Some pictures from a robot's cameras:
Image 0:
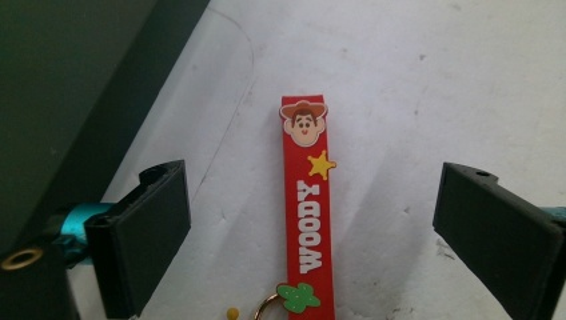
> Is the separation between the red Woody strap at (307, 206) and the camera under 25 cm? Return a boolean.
True
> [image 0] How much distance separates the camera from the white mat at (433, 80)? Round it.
The z-distance from the camera to the white mat at (433, 80) is 13 cm.
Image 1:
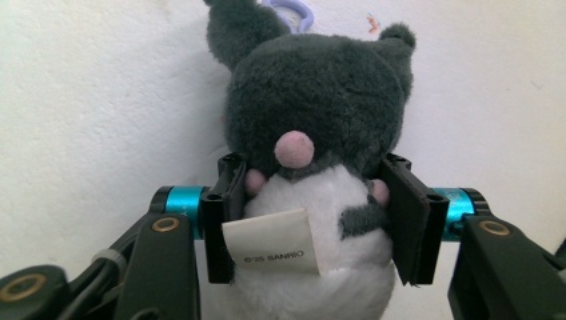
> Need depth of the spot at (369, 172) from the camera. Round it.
The camera sees the spot at (369, 172) at a depth of 9 cm.
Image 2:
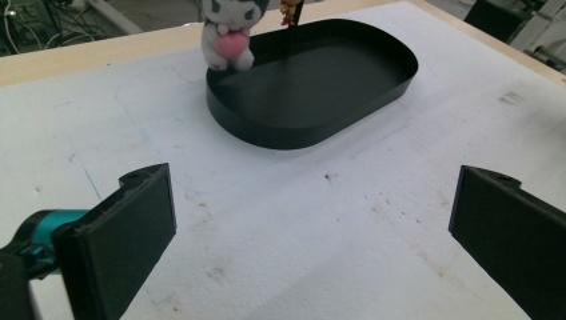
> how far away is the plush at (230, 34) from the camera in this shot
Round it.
The range from the camera to the plush at (230, 34) is 27 cm.
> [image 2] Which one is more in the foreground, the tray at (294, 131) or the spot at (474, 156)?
Checking the tray at (294, 131) against the spot at (474, 156), the one with less depth is the tray at (294, 131).
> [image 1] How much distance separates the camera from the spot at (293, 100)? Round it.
The picture puts the spot at (293, 100) at a depth of 8 cm.
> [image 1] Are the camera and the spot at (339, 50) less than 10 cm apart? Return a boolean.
True
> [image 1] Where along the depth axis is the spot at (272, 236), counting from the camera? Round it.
The spot at (272, 236) appears at a camera distance of 7 cm.
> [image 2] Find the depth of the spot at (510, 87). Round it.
From the lens, the spot at (510, 87) is about 45 cm away.
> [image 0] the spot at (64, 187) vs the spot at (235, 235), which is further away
Of the pair the spot at (64, 187) and the spot at (235, 235), the one farther out is the spot at (235, 235).
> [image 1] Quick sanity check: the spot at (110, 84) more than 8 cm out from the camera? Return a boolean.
True
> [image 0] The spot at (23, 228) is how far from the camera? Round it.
From the lens, the spot at (23, 228) is about 9 cm away.
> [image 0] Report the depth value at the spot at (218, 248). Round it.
The z-distance from the camera to the spot at (218, 248) is 11 cm.
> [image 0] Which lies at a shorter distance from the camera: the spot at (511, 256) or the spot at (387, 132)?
Of the spot at (511, 256) and the spot at (387, 132), the one in front from the camera's view is the spot at (511, 256).
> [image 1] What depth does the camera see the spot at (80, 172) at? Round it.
The depth of the spot at (80, 172) is 12 cm.
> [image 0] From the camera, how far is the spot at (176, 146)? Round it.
Looking through the camera, the spot at (176, 146) is about 12 cm away.
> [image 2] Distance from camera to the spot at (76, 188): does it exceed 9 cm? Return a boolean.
True
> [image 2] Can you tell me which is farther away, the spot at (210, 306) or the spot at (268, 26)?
Given the spot at (210, 306) and the spot at (268, 26), the farther one from the lens is the spot at (268, 26).
